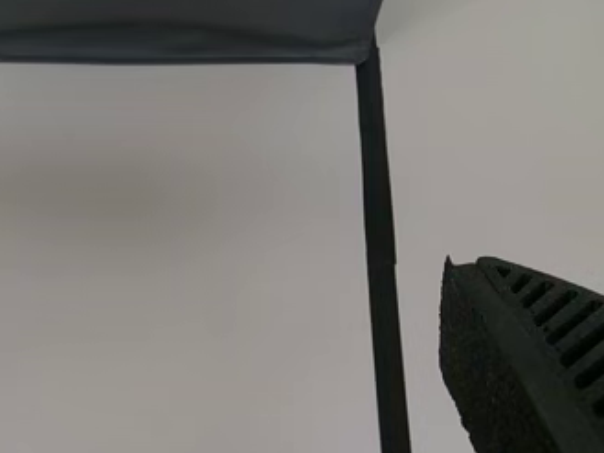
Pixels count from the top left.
I want to know how far point 133,70 is from the camera. I need it in mm.
Answer: 522 millimeters.
Depth estimate for point 175,72, please. I need it in mm.
Answer: 526 millimeters.
Tell me how much more distant point 13,397 is than point 592,389. I need it in mm.
Answer: 328 millimeters.
